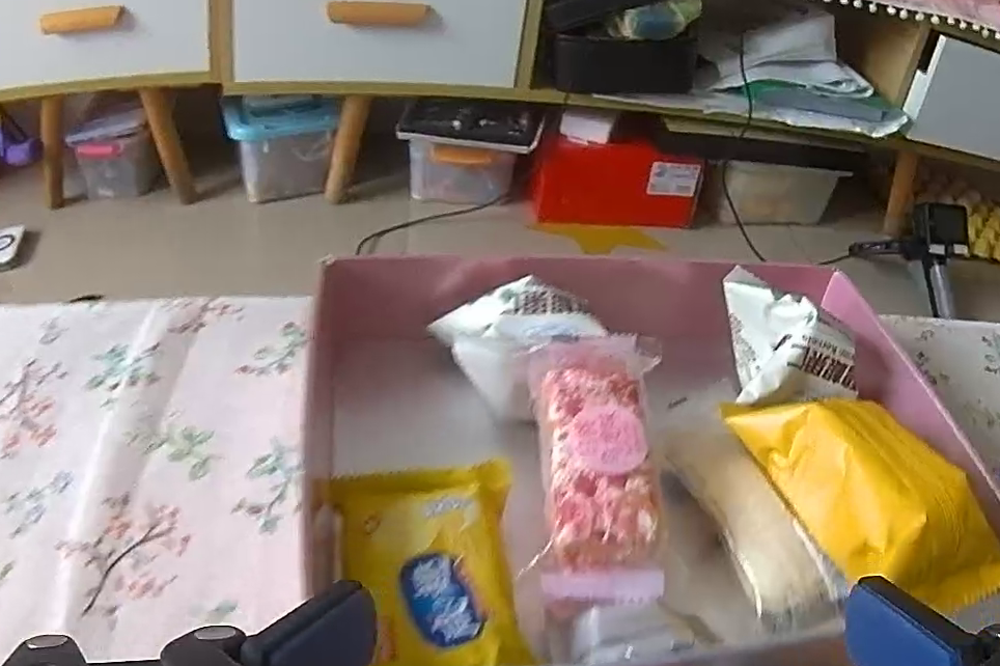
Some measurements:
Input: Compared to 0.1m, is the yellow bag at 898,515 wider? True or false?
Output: False
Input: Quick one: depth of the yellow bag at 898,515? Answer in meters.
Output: ~0.228m
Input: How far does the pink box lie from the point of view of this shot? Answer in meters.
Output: ~0.312m
